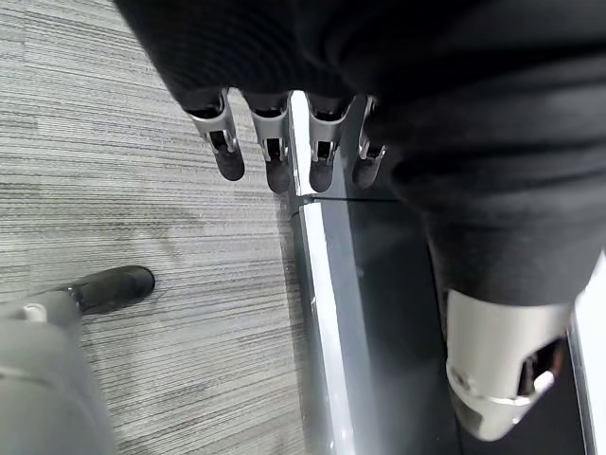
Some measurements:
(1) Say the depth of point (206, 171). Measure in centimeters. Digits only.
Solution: 56.7
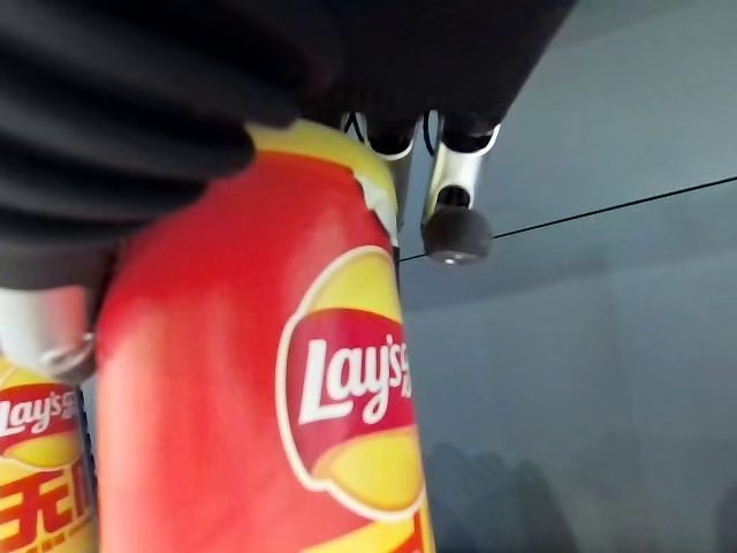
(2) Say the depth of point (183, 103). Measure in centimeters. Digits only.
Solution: 4.7
